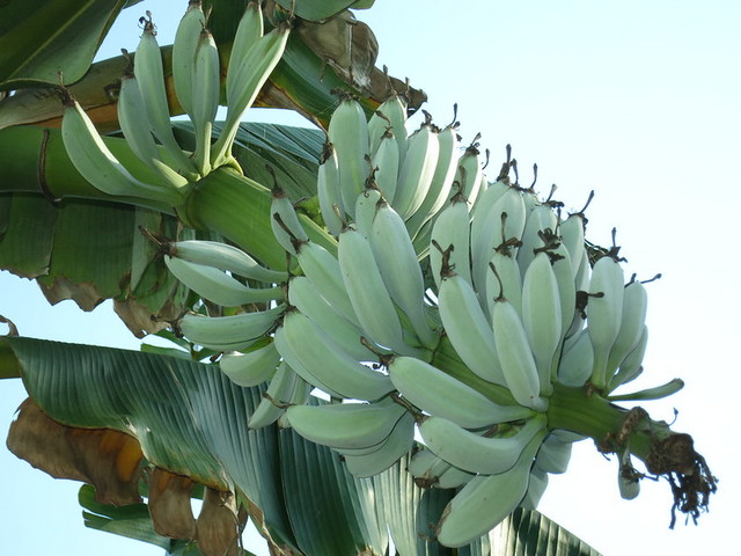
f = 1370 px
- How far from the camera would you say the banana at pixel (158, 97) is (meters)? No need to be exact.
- 1.45 meters
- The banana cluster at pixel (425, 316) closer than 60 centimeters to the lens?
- nope
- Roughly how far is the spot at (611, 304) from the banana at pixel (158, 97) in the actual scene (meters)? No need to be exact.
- 0.54 meters
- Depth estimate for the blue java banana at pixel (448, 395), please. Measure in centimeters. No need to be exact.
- 117 centimeters
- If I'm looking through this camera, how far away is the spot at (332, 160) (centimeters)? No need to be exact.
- 136 centimeters
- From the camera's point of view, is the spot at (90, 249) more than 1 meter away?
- yep
